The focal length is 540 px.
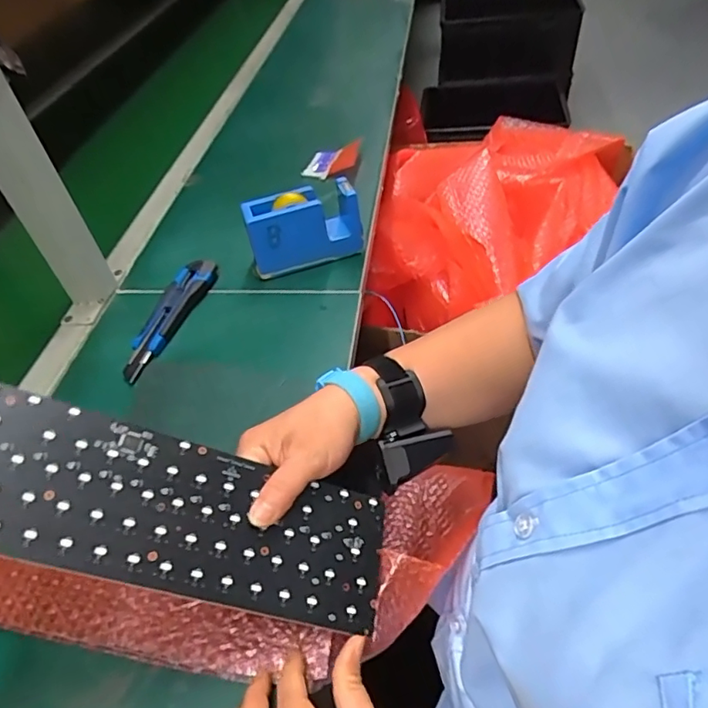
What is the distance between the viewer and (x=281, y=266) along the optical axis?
63.4cm

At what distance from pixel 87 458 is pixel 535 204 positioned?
845 millimetres

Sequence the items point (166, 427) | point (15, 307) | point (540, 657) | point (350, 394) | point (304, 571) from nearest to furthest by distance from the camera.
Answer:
point (540, 657) < point (304, 571) < point (350, 394) < point (166, 427) < point (15, 307)

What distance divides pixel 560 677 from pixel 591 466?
8.7 centimetres

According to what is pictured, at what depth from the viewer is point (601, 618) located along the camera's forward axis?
21.0cm

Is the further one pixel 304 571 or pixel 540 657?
pixel 304 571

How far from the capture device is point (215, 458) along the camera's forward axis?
0.365m

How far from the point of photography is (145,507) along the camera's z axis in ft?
1.085

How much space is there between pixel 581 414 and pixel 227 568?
0.227m

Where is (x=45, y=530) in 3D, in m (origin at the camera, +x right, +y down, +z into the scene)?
(-0.174, 0.099, 0.302)

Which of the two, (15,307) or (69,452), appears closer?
(69,452)

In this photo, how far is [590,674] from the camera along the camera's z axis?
20.5 centimetres

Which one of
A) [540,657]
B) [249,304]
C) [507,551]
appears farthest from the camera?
[249,304]

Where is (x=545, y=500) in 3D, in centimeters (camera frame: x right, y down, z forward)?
(9.1, 6.9, 25.8)

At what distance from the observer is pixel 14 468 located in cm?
31.0

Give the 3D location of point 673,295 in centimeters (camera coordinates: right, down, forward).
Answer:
(15.1, -2.8, 25.8)

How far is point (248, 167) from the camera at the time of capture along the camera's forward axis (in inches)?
35.31

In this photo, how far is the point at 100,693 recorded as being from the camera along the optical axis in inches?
13.90

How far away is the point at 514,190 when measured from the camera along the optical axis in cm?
93.1

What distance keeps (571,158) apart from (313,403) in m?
0.793

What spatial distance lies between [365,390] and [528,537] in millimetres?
190

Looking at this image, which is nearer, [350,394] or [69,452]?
[69,452]

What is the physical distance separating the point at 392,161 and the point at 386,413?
644mm
